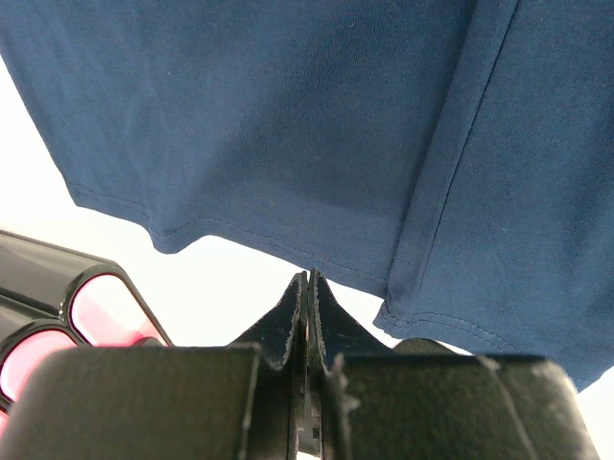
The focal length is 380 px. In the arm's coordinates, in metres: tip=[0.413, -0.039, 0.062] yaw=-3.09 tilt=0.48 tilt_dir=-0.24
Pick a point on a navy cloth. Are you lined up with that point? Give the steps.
Navy cloth: pixel (414, 150)
Spot straight below the gripper: (345, 220)
Error right in the image: about 0.025 m
Error up in the image: about 0.043 m
Image right, in the arm's axes = (cos(yaw), sin(yaw)) = (cos(-3.09), sin(-3.09)) = (-0.999, -0.052)
Image up, in the arm's axes = (-sin(yaw), cos(yaw)) = (0.052, -0.999)
Move = error right * image right + error up * image up = 0.025 * (-0.999, -0.052) + 0.043 * (0.052, -0.999) = (-0.023, -0.044) m
New position = tip + move = (0.413, -0.039) + (-0.023, -0.044) = (0.390, -0.083) m
Length of the move = sqrt((-0.023)^2 + (-0.044)^2) = 0.050 m
Lined up (within 0.02 m)? 0.050 >= 0.02, so no
